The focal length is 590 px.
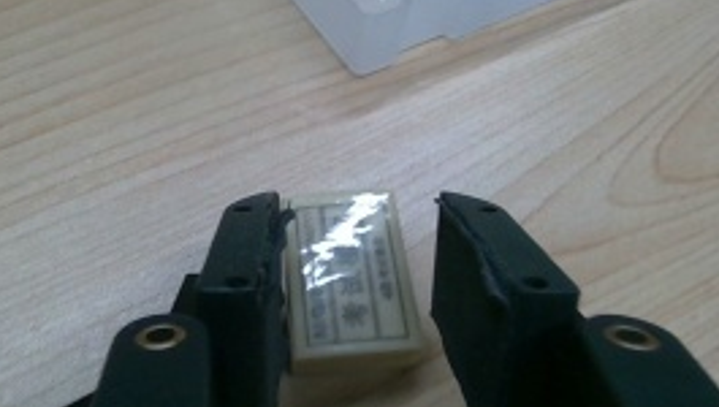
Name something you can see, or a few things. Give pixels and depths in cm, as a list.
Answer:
- small cream block (351, 283): 9.4 cm

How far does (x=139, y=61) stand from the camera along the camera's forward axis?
0.14m

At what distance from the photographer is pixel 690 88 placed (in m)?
0.16

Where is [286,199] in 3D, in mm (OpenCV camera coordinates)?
(-16, -1, 125)

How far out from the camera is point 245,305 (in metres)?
0.07

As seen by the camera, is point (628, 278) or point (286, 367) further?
point (628, 278)

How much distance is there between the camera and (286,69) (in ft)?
0.48

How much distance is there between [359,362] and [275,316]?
2.7 centimetres

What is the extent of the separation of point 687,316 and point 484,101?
0.210 ft

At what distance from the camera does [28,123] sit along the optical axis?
129 mm

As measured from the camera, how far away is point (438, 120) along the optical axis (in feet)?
0.47

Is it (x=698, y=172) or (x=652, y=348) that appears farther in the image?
(x=698, y=172)

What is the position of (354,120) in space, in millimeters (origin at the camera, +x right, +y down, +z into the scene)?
(-2, -20, 141)

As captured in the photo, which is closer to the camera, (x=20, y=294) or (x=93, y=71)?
(x=20, y=294)

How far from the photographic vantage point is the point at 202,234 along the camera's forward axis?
12.0cm

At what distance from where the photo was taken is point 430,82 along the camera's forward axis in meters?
0.15

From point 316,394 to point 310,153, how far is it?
0.05 metres

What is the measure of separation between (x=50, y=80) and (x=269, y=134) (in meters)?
0.06
